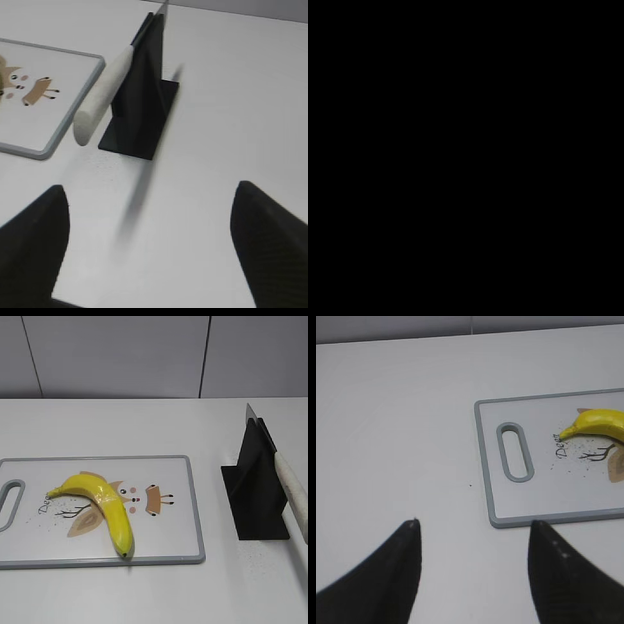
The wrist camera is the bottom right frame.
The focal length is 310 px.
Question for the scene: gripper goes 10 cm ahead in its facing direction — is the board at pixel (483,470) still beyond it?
Yep.
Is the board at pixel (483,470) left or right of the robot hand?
right
